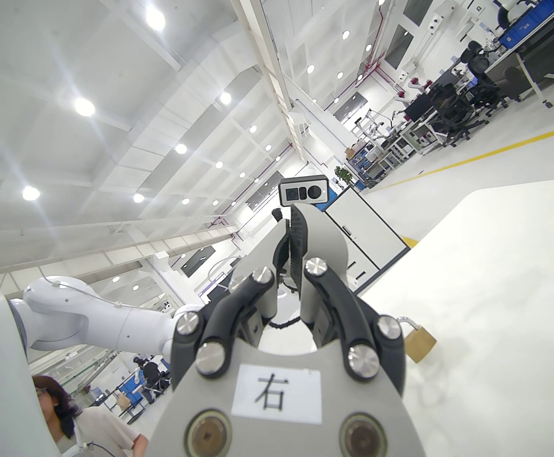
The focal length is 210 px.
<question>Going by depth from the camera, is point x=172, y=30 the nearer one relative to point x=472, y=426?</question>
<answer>No</answer>
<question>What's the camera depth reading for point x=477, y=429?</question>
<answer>Roughly 0.6 ft</answer>
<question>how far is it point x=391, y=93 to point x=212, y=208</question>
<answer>Roughly 20.9 ft</answer>
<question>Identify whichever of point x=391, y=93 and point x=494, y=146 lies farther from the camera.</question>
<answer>Point x=391, y=93</answer>
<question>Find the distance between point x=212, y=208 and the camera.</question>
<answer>Roughly 22.0 ft</answer>
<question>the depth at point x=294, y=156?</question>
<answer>Roughly 22.1 ft</answer>
